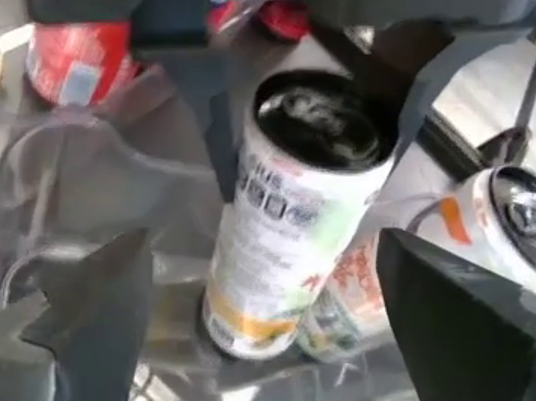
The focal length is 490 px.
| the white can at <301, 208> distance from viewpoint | 17.2 centimeters |
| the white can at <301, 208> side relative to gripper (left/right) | right |
